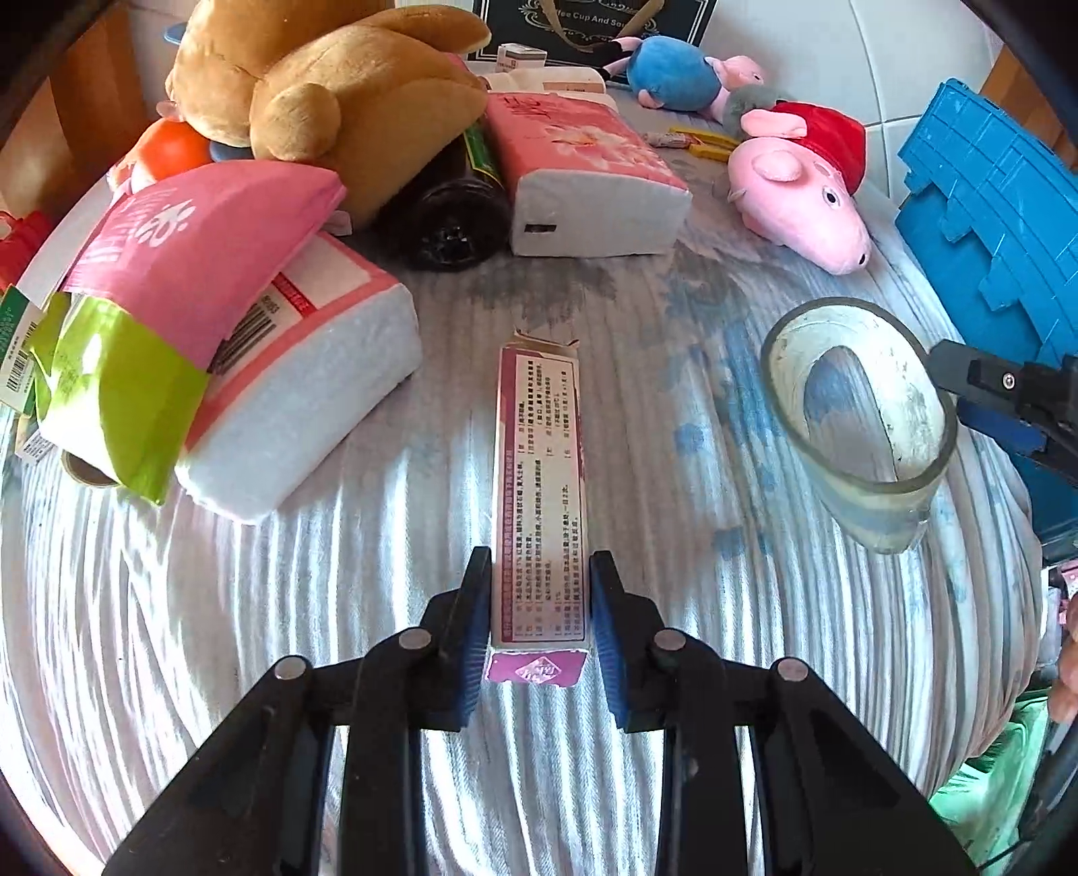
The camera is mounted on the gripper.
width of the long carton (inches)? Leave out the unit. 1.0
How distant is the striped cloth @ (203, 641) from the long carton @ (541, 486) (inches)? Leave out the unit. 5.0
